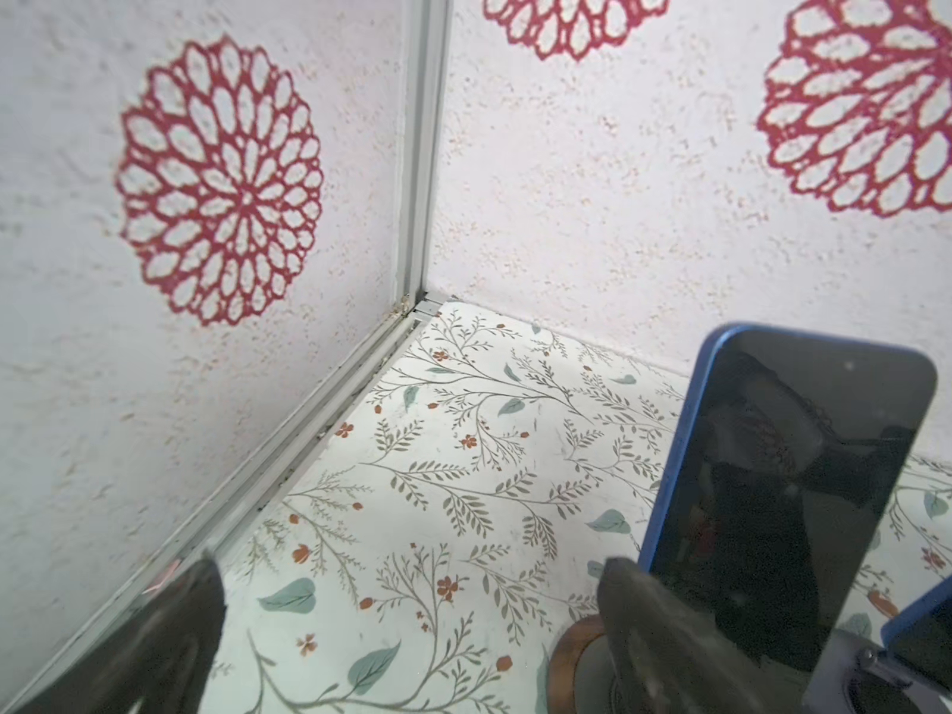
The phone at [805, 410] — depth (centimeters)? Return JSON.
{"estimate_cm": 13.3}
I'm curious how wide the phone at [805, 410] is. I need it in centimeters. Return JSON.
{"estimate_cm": 7.3}
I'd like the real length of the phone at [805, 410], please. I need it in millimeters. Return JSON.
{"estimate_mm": 104}
